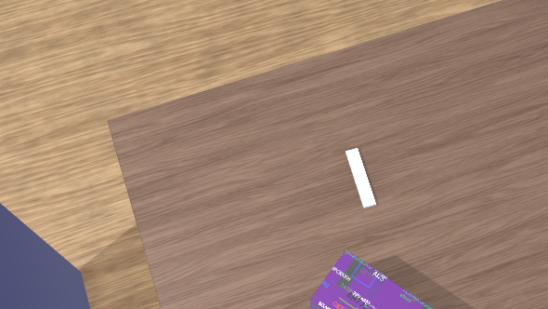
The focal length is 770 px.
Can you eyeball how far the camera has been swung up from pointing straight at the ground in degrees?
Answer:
23 degrees
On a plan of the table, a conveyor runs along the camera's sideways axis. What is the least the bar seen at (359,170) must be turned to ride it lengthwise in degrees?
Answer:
75 degrees
